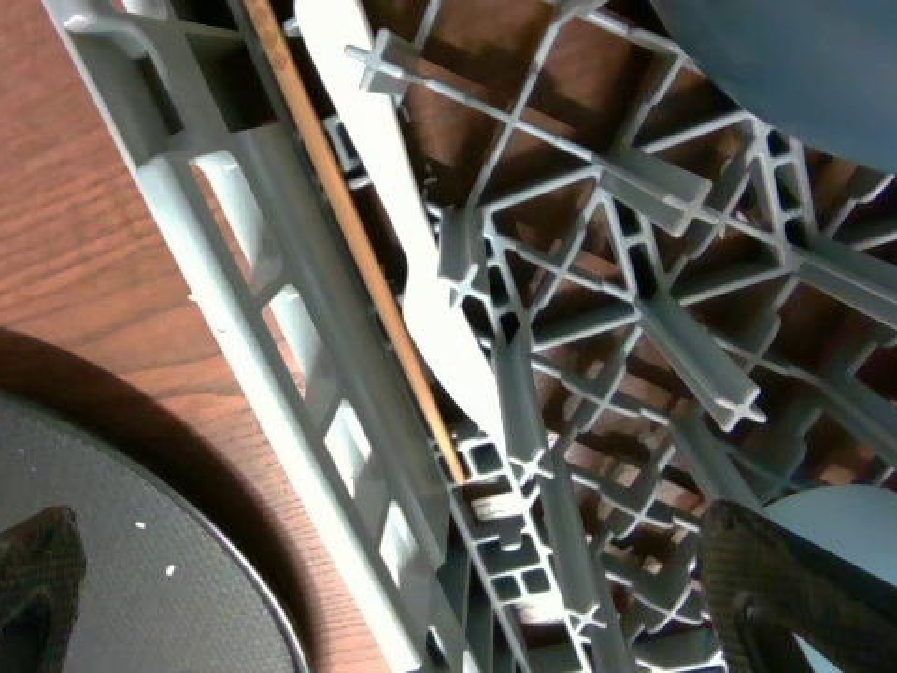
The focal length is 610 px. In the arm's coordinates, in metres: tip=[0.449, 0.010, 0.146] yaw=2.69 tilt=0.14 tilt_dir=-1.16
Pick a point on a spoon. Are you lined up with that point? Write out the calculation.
Spoon: at (436, 315)
Spot straight below the gripper: (429, 315)
Gap right in the picture ≈ 0.002 m
Gap up in the picture ≈ 0.000 m
Picture right, in the arm's axes = (cos(yaw), sin(yaw)) = (cos(2.69), sin(2.69)) = (-0.900, 0.436)
Picture up, in the arm's axes = (-sin(yaw), cos(yaw)) = (-0.436, -0.900)
Move = gap right * picture right + gap up * picture up = 0.002 * (-0.900, 0.436) + 0.000 * (-0.436, -0.900) = (-0.002, 0.001) m
Target = tip + move = (0.449, 0.010) + (-0.002, 0.001) = (0.447, 0.011) m
Distance to move = sqrt((-0.002)^2 + 0.001^2) = 0.002 m
Lined up (within 0.02 m)? 0.002 < 0.02, so yes
